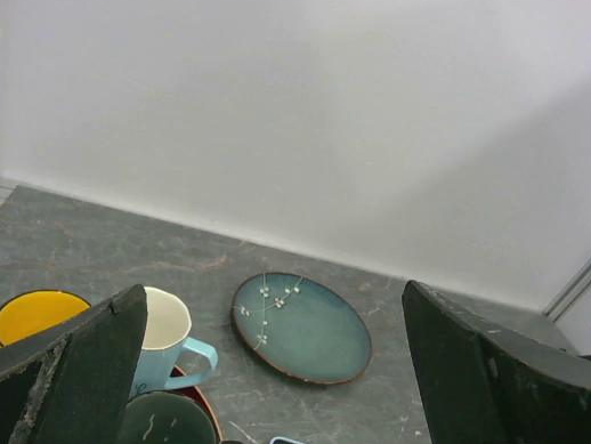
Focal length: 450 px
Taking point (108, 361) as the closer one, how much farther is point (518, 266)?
Something like 0.859 m.

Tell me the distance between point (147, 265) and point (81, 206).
approx 0.164 m

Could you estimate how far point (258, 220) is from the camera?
About 0.823 m.

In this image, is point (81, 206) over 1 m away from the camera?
No.

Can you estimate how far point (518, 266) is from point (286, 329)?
That's roughly 0.601 m.

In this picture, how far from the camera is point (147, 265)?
About 0.649 m from the camera.

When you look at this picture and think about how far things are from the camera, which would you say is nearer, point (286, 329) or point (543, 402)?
point (543, 402)

